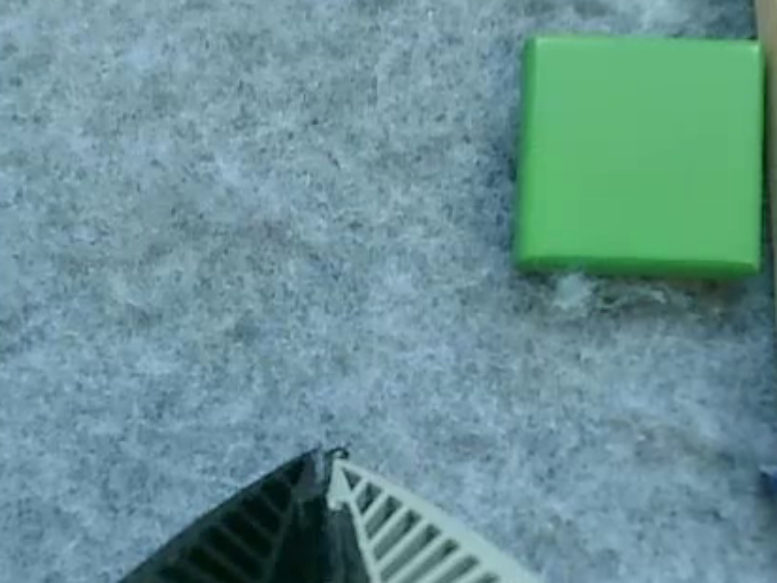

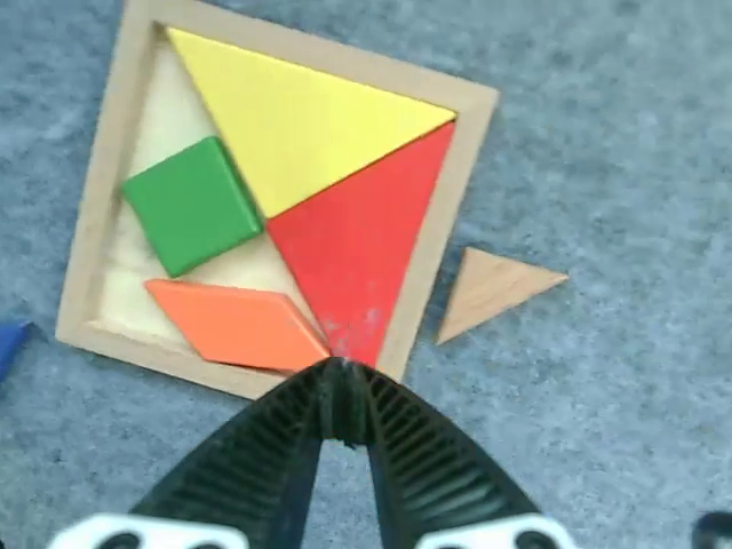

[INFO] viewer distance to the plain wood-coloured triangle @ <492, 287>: 17 cm
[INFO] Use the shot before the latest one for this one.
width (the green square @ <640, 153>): 3 cm
